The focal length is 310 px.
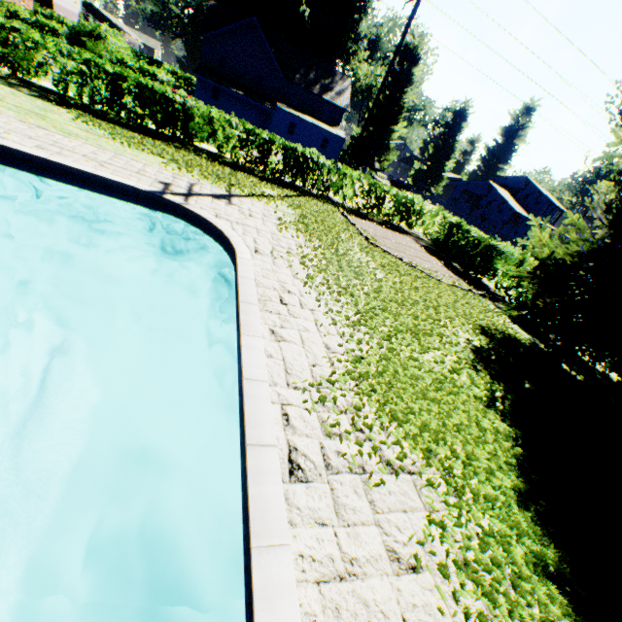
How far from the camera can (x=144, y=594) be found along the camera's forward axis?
379 centimetres

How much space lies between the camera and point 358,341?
17.4 ft

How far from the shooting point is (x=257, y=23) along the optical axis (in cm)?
3831

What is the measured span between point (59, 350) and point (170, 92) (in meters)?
11.2

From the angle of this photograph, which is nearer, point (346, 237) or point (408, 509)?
point (408, 509)

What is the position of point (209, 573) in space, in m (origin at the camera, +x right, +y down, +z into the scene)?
(-1.11, 2.88, 3.40)

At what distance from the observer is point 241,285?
536 cm

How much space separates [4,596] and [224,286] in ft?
17.9

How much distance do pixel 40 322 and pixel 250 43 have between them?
47402mm

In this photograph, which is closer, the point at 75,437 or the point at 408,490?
the point at 408,490

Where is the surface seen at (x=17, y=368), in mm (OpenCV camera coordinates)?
(-5351, 1052, 5660)

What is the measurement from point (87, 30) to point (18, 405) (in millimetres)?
31557

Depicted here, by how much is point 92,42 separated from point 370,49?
2669 inches

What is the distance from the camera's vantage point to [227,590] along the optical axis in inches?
107

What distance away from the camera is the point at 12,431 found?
4.75 meters

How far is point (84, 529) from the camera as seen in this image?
4.09m

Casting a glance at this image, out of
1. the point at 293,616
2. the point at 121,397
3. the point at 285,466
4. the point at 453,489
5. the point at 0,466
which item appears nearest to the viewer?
the point at 293,616

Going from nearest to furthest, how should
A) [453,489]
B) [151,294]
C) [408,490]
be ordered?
1. [408,490]
2. [453,489]
3. [151,294]

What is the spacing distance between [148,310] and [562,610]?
9.23m

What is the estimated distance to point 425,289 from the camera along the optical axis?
946cm

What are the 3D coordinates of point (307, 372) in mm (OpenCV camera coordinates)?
(-46, 830, 4184)

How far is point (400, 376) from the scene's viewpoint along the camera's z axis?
488 centimetres

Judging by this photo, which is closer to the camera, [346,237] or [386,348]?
[386,348]
